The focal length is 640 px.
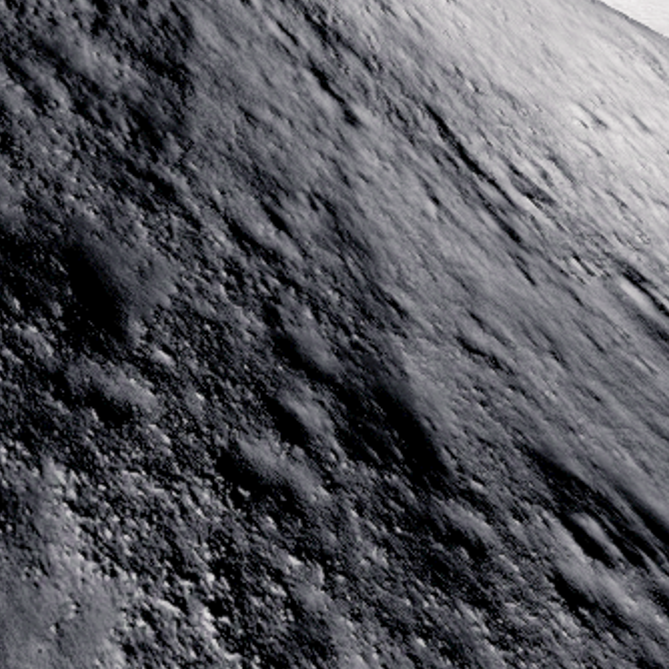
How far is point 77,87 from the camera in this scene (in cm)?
876

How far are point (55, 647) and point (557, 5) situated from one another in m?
36.2

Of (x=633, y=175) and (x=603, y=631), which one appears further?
(x=633, y=175)

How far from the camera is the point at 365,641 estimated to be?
5.36 metres

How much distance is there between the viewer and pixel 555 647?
6738 millimetres

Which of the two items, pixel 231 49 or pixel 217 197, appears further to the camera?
pixel 231 49

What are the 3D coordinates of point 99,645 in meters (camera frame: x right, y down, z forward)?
(-1.57, 2.07, 4.00)

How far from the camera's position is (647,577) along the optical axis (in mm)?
8624

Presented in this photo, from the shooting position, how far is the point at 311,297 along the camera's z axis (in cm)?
893

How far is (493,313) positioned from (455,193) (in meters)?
4.60

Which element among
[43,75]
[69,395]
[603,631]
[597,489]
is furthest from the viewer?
[597,489]

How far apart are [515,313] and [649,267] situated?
349 inches

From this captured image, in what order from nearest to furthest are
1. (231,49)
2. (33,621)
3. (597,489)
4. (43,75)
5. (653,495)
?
(33,621) → (43,75) → (597,489) → (653,495) → (231,49)

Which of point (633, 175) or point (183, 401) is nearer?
point (183, 401)

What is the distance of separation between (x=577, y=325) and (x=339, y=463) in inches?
356

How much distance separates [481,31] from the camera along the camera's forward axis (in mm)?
26949

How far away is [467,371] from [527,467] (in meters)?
1.72

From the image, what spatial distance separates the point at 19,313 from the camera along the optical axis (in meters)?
5.46

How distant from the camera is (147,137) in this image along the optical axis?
9.14 meters

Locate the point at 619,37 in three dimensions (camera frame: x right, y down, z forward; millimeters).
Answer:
(13466, -14514, 34716)

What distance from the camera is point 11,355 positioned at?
5091 millimetres

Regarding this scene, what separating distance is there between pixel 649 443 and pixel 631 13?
90.2m

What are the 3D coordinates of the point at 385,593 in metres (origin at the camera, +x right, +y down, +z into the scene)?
(0.41, 2.34, 5.89)
